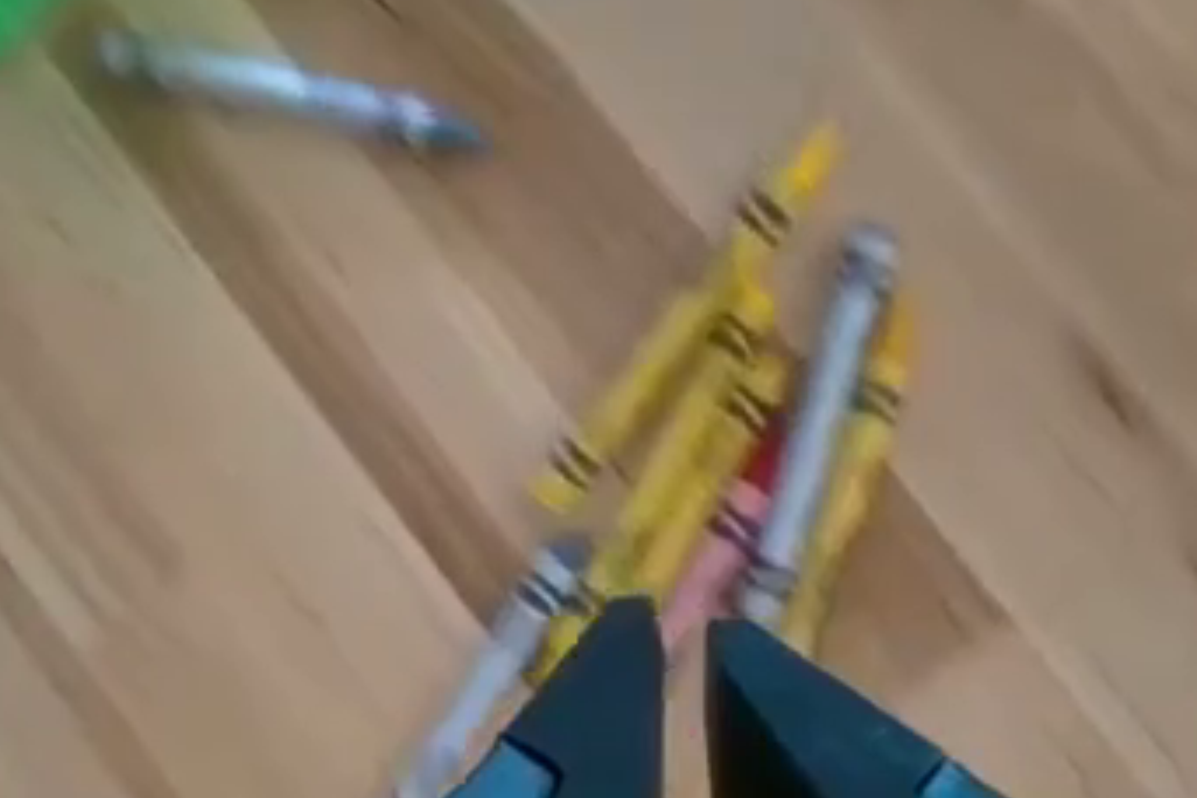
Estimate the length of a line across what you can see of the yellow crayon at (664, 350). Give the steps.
Real size ≈ 9.3 cm
Endpoints: (546, 507), (831, 130)
Size in pixels = √((831 − 546)² + (507 − 130)²) = 473 px
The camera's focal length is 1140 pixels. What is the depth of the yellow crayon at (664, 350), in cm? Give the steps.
Distance = focal length × real size / size in pixels = 1140 × 9.3 / 473 = 22.4 cm
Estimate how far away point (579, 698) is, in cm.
8.3
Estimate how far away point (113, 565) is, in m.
0.267
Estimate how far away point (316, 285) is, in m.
0.248
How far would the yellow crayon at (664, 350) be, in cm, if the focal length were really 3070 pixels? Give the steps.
Distance = focal length × real size / size in pixels = 3070 × 9.3 / 473 = 60.4 cm
